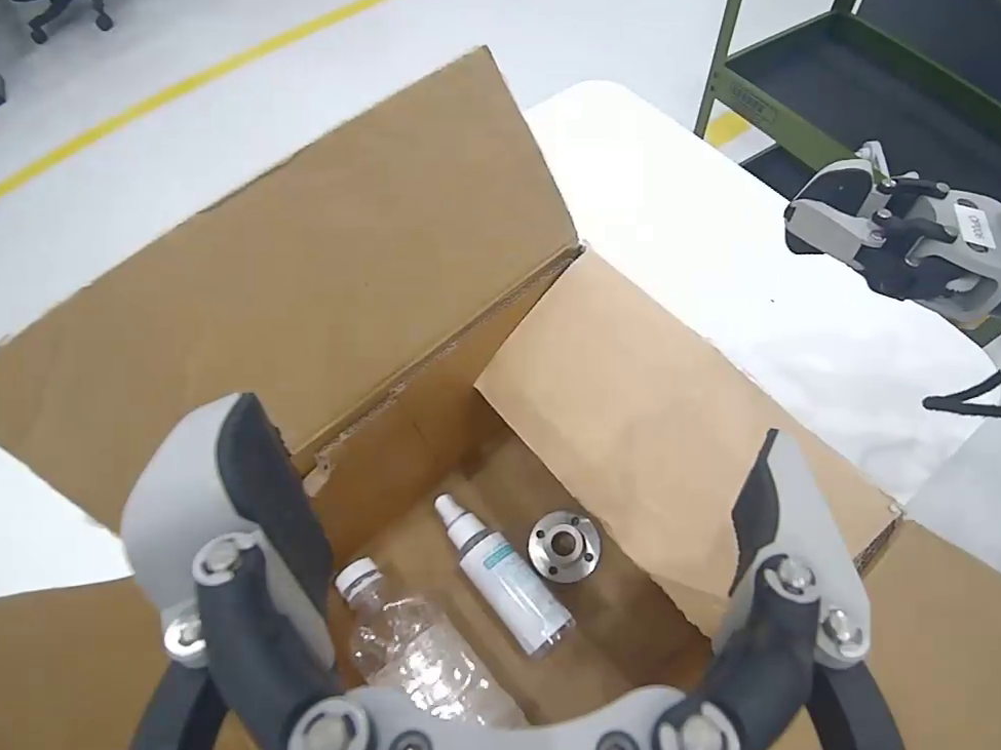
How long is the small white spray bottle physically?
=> 0.139 m
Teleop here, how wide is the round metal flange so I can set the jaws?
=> 0.057 m
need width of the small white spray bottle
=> 0.040 m
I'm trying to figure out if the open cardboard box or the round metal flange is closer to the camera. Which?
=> the open cardboard box
